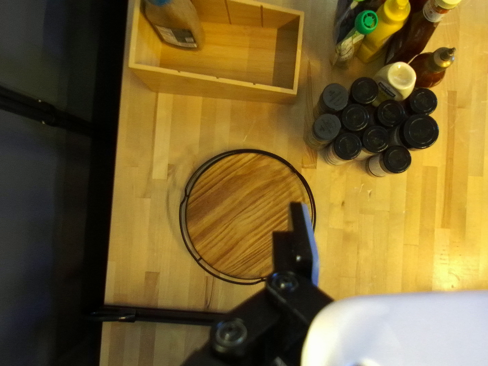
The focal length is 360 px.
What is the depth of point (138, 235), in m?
0.675
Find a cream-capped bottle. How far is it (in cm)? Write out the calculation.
Pixel: (395, 80)
Edges: (391, 63), (399, 101)
Apparent size = sqrt((399 - 391)^2 + (101 - 63)^2) = 39 px
Actual size: about 5.9 cm
Distance from the camera = focal length * actual size / apparent size = 360 * 5.9 / 39 = 54.5 cm
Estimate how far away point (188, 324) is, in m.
0.664
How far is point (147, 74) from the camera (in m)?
0.589
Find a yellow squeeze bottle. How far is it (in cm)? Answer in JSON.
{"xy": [384, 31], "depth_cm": 56.2}
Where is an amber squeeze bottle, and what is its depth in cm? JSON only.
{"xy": [429, 67], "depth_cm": 53.9}
